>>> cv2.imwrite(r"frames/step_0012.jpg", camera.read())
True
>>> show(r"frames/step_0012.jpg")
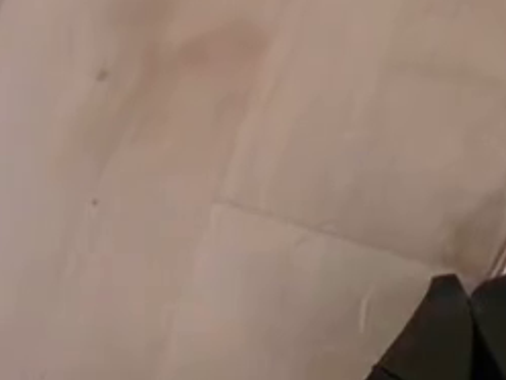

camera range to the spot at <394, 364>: 71 mm
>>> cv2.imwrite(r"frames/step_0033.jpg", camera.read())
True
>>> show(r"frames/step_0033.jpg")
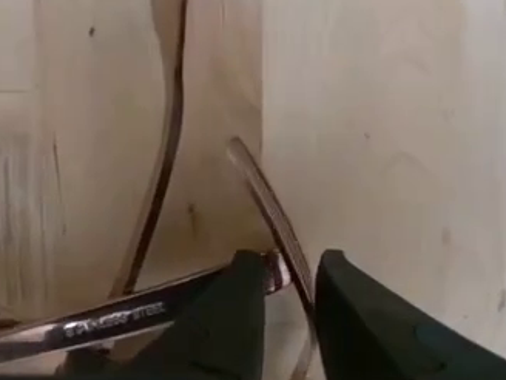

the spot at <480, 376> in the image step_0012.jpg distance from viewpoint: 76 mm
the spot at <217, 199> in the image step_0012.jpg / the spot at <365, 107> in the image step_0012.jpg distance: 33 mm
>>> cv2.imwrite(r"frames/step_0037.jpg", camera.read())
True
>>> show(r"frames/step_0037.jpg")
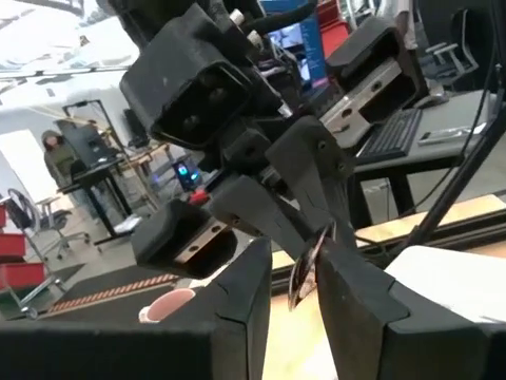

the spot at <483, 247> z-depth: 589 mm
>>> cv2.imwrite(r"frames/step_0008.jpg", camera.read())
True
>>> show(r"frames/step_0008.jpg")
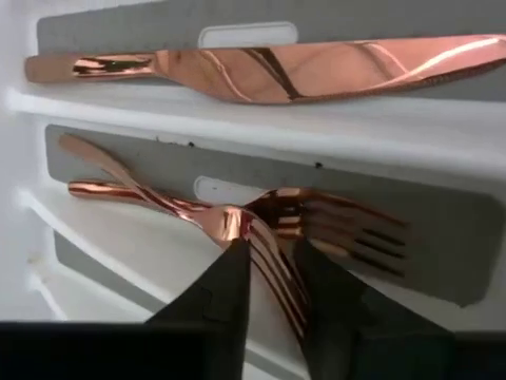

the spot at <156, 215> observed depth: 164 mm
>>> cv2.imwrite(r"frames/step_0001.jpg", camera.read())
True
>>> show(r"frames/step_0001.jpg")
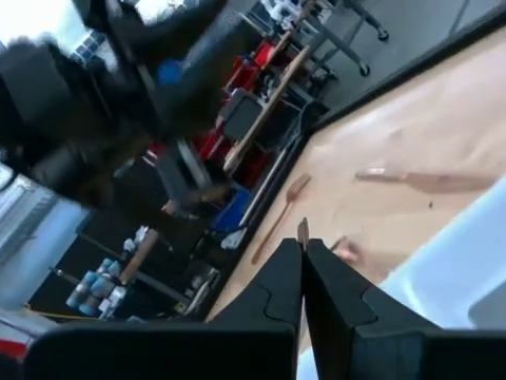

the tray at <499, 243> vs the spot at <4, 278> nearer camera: the tray at <499, 243>
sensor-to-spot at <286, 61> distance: 4363 mm
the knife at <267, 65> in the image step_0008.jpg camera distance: 119 mm
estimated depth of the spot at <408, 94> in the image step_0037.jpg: 190 mm
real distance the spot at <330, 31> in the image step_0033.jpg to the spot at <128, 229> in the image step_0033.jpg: 63 mm
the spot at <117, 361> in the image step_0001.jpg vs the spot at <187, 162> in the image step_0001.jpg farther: the spot at <187, 162> in the image step_0001.jpg
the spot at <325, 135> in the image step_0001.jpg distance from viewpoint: 740 mm
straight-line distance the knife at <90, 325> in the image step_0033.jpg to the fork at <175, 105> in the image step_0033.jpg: 51 mm
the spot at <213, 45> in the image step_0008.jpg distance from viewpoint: 132 mm
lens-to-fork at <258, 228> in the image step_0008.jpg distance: 123 mm
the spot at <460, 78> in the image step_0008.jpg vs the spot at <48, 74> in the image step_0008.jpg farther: the spot at <48, 74> in the image step_0008.jpg
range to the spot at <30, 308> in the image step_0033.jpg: 110 mm
